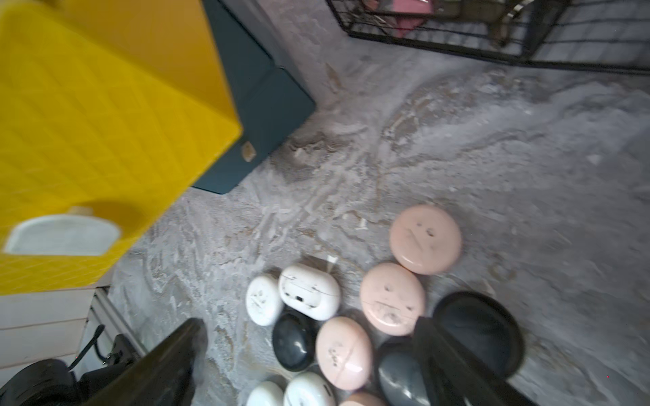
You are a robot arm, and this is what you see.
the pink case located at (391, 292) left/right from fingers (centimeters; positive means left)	-6.1
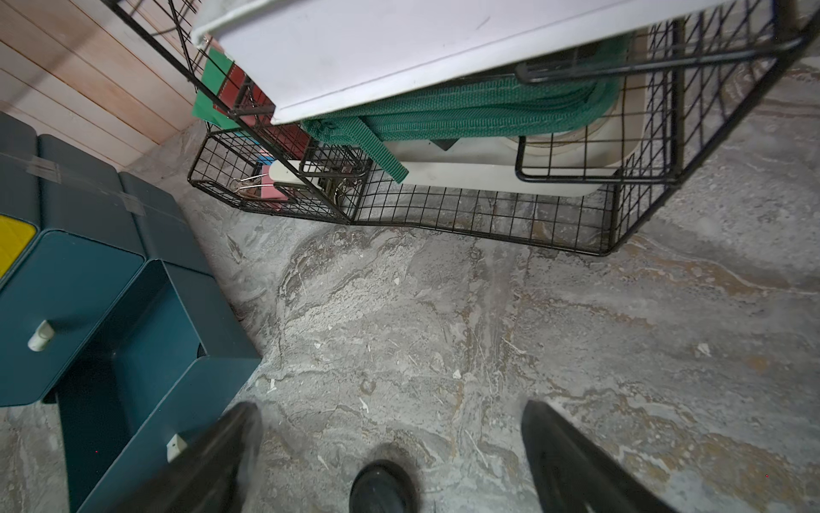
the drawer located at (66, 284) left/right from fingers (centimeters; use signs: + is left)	+30.0
